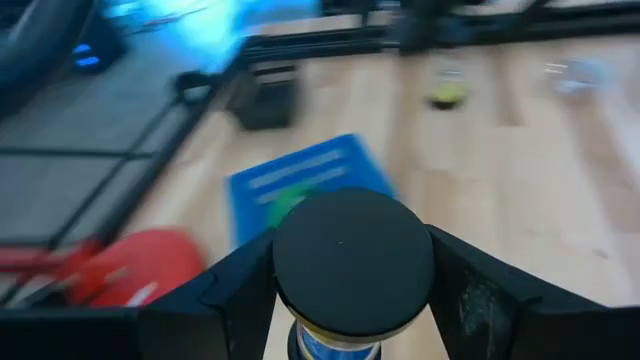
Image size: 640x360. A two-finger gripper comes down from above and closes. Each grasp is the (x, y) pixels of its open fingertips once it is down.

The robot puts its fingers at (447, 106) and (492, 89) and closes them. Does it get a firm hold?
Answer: No

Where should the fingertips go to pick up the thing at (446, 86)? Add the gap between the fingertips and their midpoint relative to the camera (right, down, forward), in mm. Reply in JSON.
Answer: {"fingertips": [[424, 95], [469, 95]], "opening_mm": 61, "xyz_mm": [177, -124, 458]}

